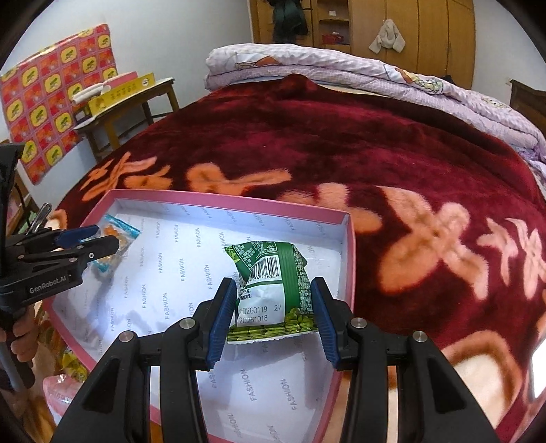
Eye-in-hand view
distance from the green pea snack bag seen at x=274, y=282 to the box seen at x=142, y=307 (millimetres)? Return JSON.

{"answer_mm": 124}

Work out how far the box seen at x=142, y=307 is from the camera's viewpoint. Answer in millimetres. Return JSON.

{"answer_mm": 144}

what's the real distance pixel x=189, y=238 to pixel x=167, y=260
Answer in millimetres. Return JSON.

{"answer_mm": 30}

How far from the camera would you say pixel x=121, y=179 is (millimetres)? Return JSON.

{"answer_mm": 265}

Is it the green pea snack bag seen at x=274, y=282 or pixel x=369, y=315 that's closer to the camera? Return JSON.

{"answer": "green pea snack bag seen at x=274, y=282"}

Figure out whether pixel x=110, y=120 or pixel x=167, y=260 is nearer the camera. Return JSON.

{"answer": "pixel x=167, y=260"}

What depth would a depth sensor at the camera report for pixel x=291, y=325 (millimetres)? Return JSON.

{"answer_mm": 101}

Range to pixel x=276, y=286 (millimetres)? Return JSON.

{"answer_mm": 106}

